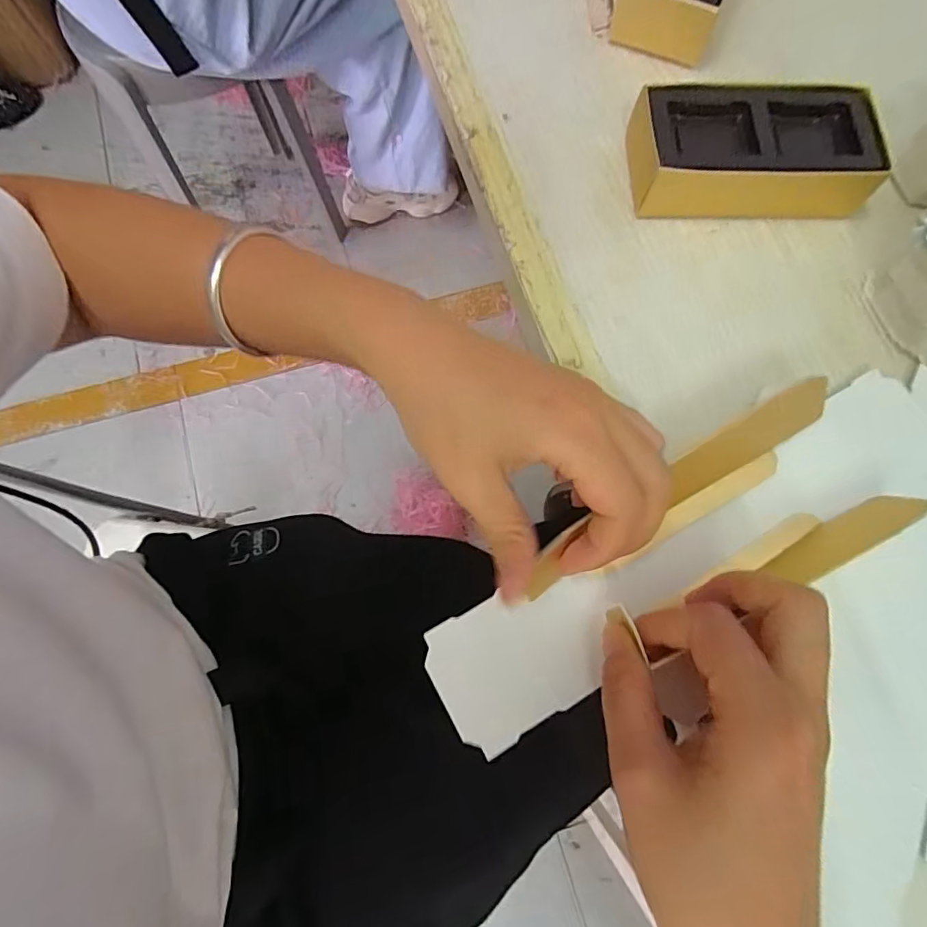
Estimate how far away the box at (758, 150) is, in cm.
26.8
